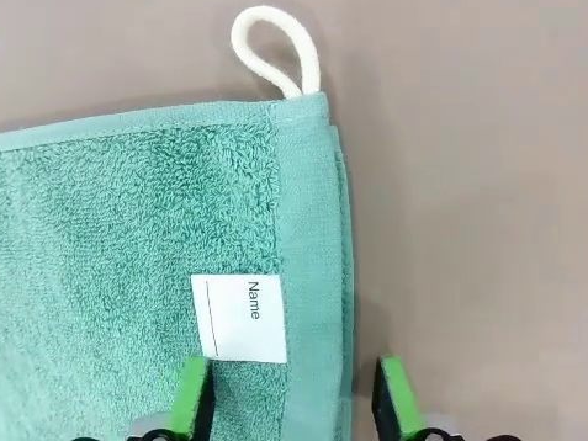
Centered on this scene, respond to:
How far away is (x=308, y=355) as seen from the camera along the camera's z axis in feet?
0.447

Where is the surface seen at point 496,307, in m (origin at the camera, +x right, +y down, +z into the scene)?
(0.071, 0.029, 0.142)

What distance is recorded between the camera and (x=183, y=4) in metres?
0.138

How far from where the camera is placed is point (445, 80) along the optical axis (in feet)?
0.434

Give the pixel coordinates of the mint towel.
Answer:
(74, 258)

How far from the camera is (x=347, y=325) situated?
0.138 meters

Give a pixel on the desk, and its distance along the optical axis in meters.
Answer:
(504, 133), 0.132 meters

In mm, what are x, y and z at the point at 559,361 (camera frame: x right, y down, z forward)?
(101, 52, 142)

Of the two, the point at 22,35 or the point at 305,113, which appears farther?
the point at 22,35

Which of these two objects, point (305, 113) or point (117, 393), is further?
point (117, 393)

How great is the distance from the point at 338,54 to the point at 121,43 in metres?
0.076

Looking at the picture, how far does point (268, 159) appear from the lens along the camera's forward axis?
131 millimetres

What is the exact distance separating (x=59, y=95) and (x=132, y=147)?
0.145 feet

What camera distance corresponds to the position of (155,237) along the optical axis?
14.3 centimetres

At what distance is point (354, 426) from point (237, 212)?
94mm

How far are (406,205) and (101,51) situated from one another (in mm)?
120

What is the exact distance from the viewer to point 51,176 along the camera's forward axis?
0.478ft

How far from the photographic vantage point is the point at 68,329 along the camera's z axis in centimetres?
15.5
